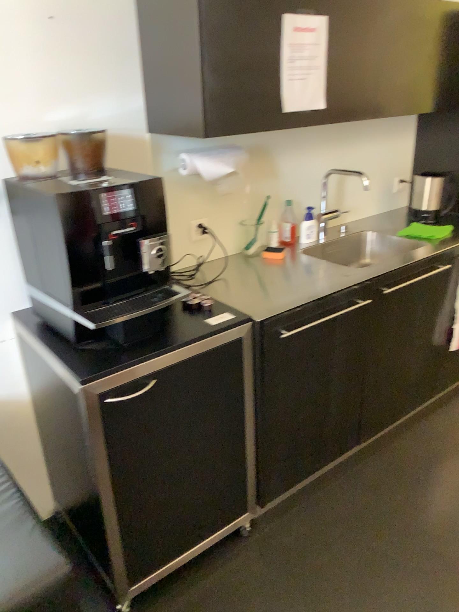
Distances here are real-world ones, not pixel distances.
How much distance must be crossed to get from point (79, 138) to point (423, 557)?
1839 millimetres

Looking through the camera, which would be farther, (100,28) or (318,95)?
(318,95)

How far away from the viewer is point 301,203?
2459 millimetres

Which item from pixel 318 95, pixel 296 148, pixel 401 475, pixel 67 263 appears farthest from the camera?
pixel 296 148

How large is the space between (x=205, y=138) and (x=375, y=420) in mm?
1447

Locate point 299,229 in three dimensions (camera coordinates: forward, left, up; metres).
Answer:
(2.42, -0.34, 0.33)

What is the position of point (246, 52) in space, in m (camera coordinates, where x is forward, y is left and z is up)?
(1.61, -0.06, 0.78)

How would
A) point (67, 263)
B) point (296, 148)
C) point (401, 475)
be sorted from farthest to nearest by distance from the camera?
point (296, 148)
point (401, 475)
point (67, 263)

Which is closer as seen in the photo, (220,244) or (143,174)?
(143,174)

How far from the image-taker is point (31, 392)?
1.84 m

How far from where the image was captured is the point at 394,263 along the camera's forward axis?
6.82ft

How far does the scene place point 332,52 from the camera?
183cm

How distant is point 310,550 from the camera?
1.85 m

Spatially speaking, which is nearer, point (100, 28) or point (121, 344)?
point (121, 344)

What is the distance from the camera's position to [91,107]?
1696mm

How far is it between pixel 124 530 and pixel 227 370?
1.90ft

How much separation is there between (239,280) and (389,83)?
101cm

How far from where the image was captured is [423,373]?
8.02 ft

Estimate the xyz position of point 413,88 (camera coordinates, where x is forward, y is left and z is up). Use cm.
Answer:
(217, -79, 90)

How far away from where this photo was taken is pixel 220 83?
158 cm

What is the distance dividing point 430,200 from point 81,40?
5.93ft

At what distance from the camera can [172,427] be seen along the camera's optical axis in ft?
5.10

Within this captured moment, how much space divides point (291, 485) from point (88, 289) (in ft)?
4.08
